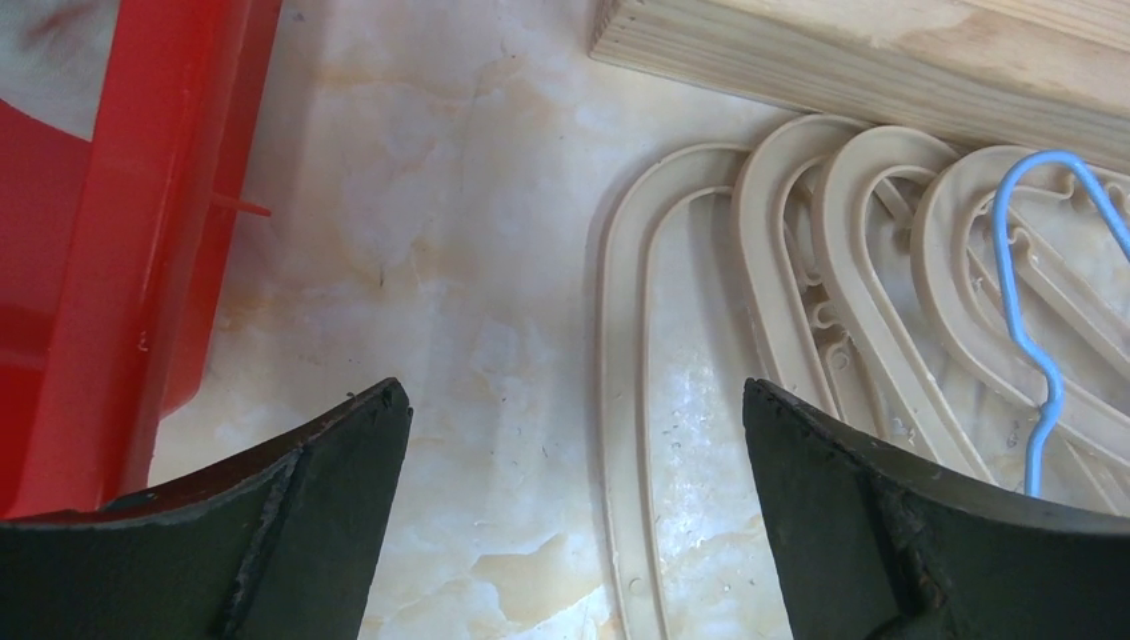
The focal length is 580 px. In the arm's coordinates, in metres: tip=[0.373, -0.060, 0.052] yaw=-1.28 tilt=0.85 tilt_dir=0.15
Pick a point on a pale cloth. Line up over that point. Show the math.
Pale cloth: at (56, 32)
Where the gripper would land: (557, 377)
Error right in the picture ≈ -0.100 m
Error up in the picture ≈ 0.074 m
Picture right, in the arm's axes = (cos(yaw), sin(yaw)) = (cos(-1.28), sin(-1.28)) = (0.287, -0.958)
Picture up, in the arm's axes = (-sin(yaw), cos(yaw)) = (0.958, 0.287)
Move = error right × picture right + error up × picture up = -0.100 × (0.287, -0.958) + 0.074 × (0.958, 0.287) = (0.042, 0.117) m
Goal = tip + move = (0.373, -0.060) + (0.042, 0.117) = (0.415, 0.057) m
Distance to move = √(0.042² + 0.117²) = 0.124 m
Lined up before the move (within 0.02 m)? 0.124 ≥ 0.02, so no
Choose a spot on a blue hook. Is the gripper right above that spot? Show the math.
Blue hook: at (1057, 156)
Where the gripper would land: (557, 377)
Error right in the picture ≈ 0.156 m
Error up in the picture ≈ 0.070 m
Picture right, in the arm's axes = (cos(yaw), sin(yaw)) = (cos(-1.28), sin(-1.28)) = (0.287, -0.958)
Picture up, in the arm's axes = (-sin(yaw), cos(yaw)) = (0.958, 0.287)
Move = error right × picture right + error up × picture up = 0.156 × (0.287, -0.958) + 0.070 × (0.958, 0.287) = (0.112, -0.129) m
Goal = tip + move = (0.373, -0.060) + (0.112, -0.129) = (0.485, -0.189) m
Distance to move = √(0.112² + (-0.129)²) = 0.171 m
Lined up (within 0.02 m)? 0.171 ≥ 0.02, so no
